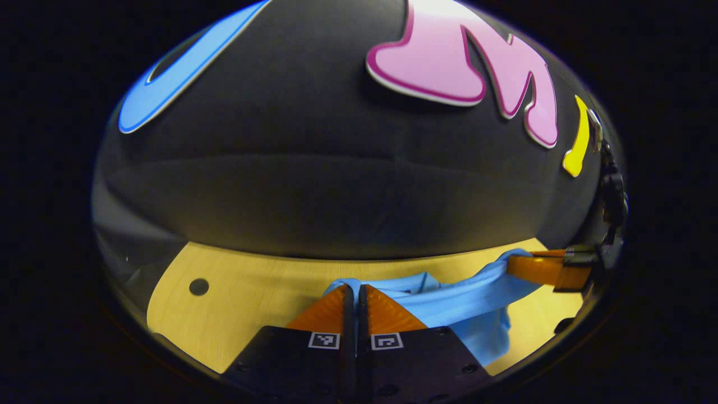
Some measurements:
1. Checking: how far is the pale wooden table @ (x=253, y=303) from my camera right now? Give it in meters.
0.230
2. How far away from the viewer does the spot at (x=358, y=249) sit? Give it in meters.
0.290
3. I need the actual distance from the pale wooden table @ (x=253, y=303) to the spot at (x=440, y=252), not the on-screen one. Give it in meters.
0.382
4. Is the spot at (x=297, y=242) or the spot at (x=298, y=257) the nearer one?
spot at (x=297, y=242)
